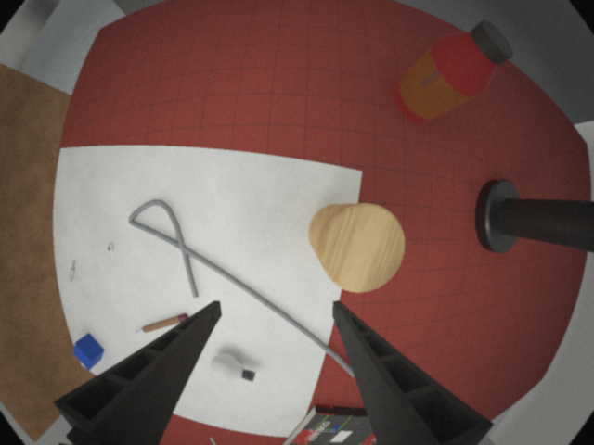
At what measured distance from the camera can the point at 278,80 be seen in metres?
0.17

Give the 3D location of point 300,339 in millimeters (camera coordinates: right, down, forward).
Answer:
(3, 115, 193)

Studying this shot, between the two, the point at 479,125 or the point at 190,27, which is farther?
the point at 479,125

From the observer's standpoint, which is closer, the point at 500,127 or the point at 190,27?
the point at 190,27

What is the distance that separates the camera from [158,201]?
17.1 centimetres

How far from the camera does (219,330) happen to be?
0.621 ft

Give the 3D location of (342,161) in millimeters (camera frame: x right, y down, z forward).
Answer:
(39, -53, 182)

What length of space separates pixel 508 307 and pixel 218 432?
487 mm

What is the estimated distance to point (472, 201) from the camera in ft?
0.62

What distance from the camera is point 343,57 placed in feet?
0.57

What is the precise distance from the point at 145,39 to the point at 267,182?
26.2cm

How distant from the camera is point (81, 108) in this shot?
0.527 feet

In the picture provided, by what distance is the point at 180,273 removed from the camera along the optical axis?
0.601 ft

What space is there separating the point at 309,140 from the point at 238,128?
0.06 meters

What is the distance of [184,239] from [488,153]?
1.164 feet

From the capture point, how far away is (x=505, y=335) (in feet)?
0.70
